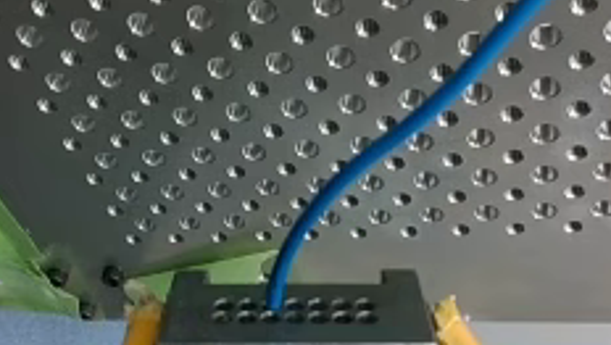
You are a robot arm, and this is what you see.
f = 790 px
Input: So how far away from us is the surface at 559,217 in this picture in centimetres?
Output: 29.9 centimeters
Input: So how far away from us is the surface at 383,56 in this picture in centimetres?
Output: 25.1 centimeters
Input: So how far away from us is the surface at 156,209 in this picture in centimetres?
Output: 33.0 centimeters
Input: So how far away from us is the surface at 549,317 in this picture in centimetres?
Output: 35.1 centimeters
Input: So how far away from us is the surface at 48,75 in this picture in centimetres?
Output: 27.7 centimeters
